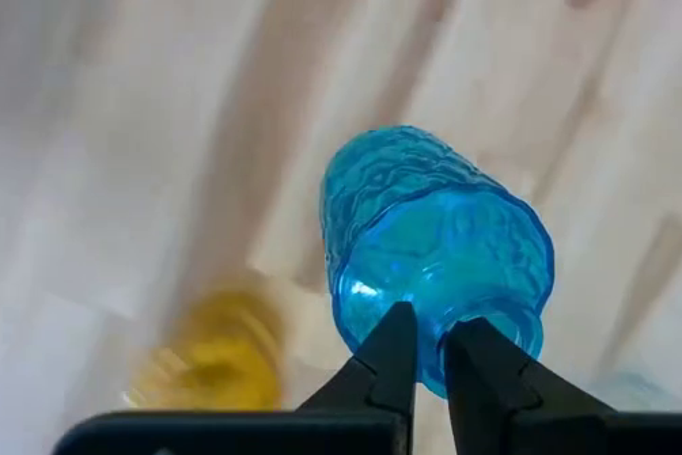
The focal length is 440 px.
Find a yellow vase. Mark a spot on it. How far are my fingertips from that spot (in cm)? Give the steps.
Where the fingertips would meet: at (433, 325), depth ≈ 11.0 cm
Yellow vase: at (209, 371), depth ≈ 23.2 cm
Ahead = object depth − fingertip depth = 23.2 − 11.0 = 12.2 cm
Right of the fingertips ≈ -10.7 cm
Down from the fingertips ≈ 4.6 cm
Straight-line distance = √(ahead² + right² + down²) = √(12.2² + (-10.7)² + 4.6²) = 16.9 cm
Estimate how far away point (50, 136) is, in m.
0.206
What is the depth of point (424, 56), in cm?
23.4
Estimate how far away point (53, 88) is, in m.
0.202
